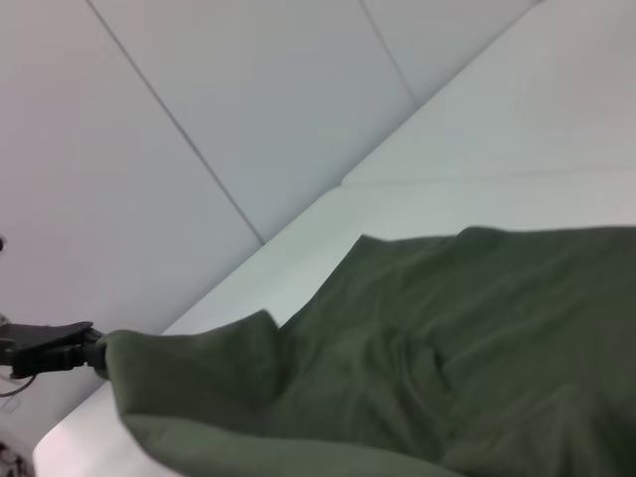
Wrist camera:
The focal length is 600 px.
Between the spot at pixel (590,238) and the spot at pixel (155,116), how much farther out is the latter? Reply in plain English.
=> It's 424 mm deeper.
